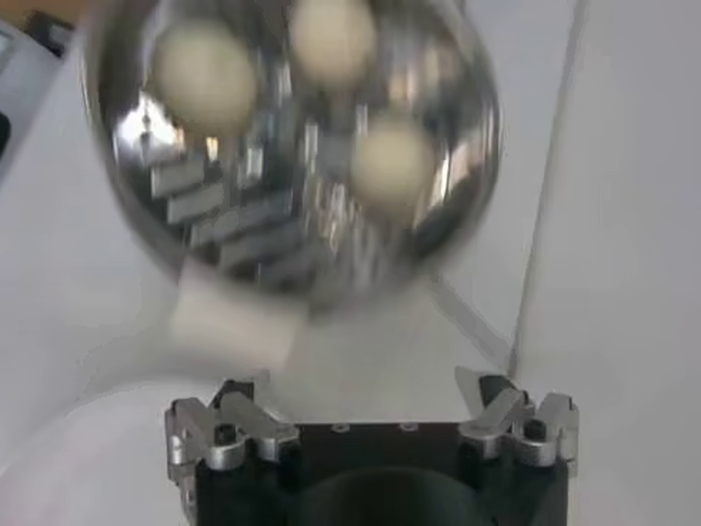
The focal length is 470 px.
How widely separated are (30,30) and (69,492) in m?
1.201

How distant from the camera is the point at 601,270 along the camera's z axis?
646mm

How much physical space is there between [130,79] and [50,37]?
1.086 m

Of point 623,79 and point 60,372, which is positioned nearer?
point 60,372

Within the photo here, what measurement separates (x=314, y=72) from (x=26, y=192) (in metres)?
0.309

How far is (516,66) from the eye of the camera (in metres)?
0.669

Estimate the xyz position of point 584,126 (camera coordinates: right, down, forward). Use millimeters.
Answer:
(327, -190, 661)

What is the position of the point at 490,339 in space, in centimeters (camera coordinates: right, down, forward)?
(17.2, 9.4, 58.1)

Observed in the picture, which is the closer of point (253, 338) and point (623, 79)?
point (253, 338)

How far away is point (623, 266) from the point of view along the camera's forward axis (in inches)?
25.96

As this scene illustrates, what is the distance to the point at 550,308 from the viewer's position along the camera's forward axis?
0.616m

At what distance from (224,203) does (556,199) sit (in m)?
0.470

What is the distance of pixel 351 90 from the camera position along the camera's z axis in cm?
41.3

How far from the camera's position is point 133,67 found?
1.139 ft

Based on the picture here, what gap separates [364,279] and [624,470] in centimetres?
48.0

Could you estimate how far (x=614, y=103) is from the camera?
0.699m

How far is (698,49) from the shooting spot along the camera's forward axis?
785 millimetres

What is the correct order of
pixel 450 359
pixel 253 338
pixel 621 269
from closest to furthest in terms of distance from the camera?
pixel 253 338
pixel 450 359
pixel 621 269

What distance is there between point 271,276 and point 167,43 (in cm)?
18.3

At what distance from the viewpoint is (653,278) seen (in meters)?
0.674

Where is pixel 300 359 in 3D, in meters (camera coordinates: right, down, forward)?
(-0.054, 0.104, 0.506)

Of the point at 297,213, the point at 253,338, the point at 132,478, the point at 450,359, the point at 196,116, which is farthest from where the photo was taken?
the point at 450,359

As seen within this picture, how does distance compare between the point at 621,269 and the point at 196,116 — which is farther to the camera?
the point at 621,269
